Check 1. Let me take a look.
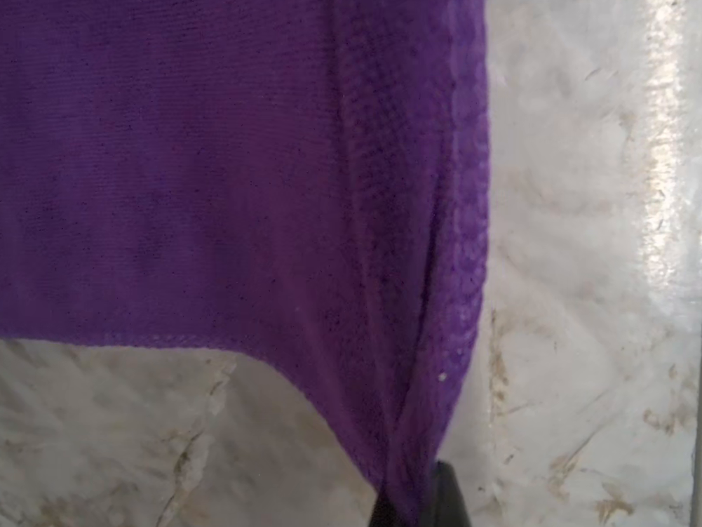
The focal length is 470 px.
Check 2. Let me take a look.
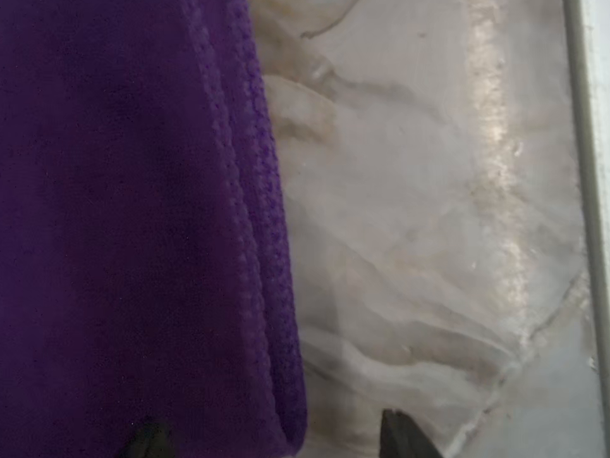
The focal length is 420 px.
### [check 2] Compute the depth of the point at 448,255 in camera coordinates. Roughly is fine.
Estimated at 12cm.

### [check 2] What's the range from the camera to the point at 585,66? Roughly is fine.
The depth is 11cm.

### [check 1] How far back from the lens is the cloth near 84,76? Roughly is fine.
Estimated at 13cm.

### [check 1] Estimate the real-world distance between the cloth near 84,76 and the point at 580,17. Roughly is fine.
My estimate is 13cm.

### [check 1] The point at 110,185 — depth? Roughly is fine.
Maybe 14cm.

